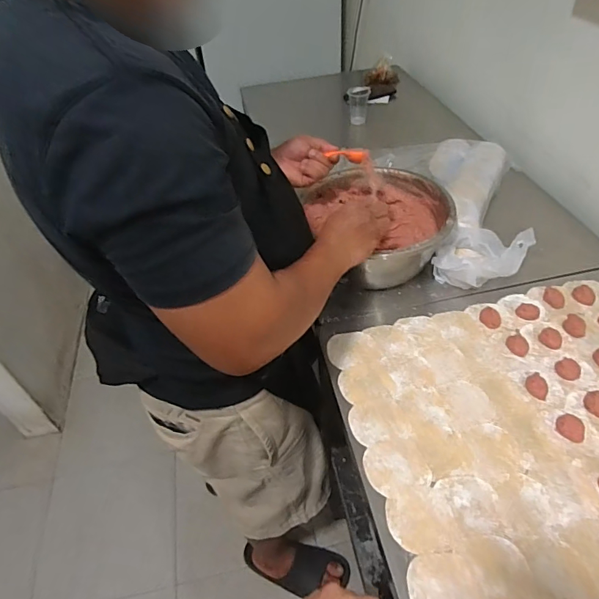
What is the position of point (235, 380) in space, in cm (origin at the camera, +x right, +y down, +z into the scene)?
(-9.9, 12.4, 68.6)

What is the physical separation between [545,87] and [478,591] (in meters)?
1.024

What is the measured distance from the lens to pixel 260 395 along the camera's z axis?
2.306 feet

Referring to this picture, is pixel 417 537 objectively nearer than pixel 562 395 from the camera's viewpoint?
Yes

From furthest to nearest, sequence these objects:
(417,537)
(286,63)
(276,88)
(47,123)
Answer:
(286,63) → (276,88) → (417,537) → (47,123)

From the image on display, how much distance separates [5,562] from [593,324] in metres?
1.555

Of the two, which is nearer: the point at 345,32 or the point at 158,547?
the point at 158,547

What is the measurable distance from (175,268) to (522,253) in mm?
653

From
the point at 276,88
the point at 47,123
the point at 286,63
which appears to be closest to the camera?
the point at 47,123

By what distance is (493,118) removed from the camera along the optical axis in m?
1.211

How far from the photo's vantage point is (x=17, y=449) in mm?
1563

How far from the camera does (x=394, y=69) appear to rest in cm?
152.3

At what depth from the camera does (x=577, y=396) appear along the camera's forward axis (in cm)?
65.4

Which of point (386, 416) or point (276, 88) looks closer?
point (386, 416)

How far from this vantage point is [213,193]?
396 millimetres

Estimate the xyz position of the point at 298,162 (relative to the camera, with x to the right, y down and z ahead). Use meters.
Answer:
(-0.002, -0.245, 0.806)

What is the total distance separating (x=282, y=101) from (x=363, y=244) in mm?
1096

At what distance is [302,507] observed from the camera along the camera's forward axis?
0.963m

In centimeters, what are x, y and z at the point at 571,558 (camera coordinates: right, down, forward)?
(31.0, 29.5, 51.2)

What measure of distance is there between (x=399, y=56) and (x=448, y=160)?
698 millimetres

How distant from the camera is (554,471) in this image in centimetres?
58.2

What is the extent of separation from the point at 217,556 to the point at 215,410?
2.365ft

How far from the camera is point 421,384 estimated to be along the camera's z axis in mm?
683
